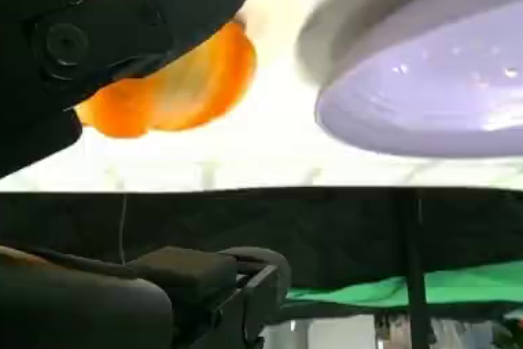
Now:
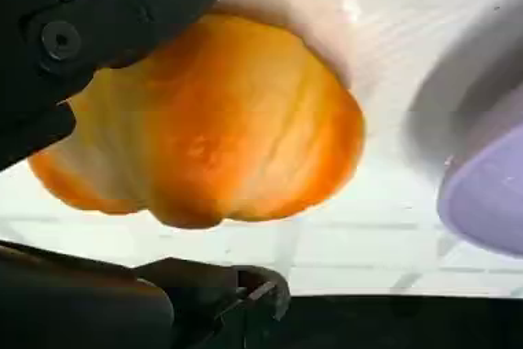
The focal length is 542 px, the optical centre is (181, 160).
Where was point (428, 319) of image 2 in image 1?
[338, 206]
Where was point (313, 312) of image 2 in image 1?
[236, 205]
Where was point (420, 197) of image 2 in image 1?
[311, 107]
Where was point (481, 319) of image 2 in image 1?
[382, 204]
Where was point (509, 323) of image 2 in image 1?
[405, 207]
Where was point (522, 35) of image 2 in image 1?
out of view
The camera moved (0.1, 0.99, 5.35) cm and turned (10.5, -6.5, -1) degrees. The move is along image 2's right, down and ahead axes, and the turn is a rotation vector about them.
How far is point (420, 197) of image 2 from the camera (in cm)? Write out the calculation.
Match in image 1: (311, 107)
Lens distortion: small
Without the rotation = (311, 107) rotated by (-10.5, 6.5, 1) degrees = (378, 210)
Disparity in x = 378 - 420 = -42 px
Pixels from centre = 378 - 181 = 197 px
Depth = (focal length × move right - pixels from centre × move ahead) / disparity = (542 × 0.1 - 197 × 5.35) / (-42) = (54.2 - 1053.95) / (-42) = -999.75 / (-42) = 23.8 cm
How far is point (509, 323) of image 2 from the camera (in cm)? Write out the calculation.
Match in image 1: (405, 207)
Lens distortion: too large to triangulate
Depth ≈ 68.2 cm
